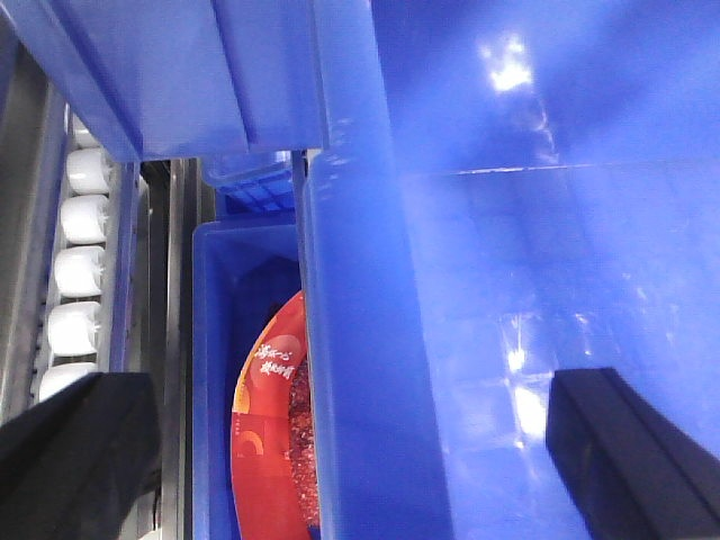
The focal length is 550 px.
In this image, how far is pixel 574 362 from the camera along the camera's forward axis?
0.29 meters

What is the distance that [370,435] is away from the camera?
115mm

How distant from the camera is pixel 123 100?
29.2 cm

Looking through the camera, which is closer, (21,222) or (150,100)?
(150,100)

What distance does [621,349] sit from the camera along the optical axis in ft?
0.96

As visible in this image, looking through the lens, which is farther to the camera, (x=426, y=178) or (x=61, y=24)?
(x=426, y=178)

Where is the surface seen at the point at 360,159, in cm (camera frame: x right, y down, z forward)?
(0.3, -2.2, 14.4)

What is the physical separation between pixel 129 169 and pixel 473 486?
0.967 ft

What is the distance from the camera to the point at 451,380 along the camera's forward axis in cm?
28.2

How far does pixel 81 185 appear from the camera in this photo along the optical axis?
361 mm

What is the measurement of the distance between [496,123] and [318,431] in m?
0.21

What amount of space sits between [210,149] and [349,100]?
0.19 m

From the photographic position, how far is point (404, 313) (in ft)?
0.41

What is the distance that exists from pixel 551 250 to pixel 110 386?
26.3 centimetres

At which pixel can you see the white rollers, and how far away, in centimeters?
(84,225), 34.9 centimeters

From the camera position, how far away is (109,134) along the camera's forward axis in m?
0.31

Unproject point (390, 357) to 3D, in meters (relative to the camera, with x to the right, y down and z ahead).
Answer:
(0.009, 0.025, 0.122)
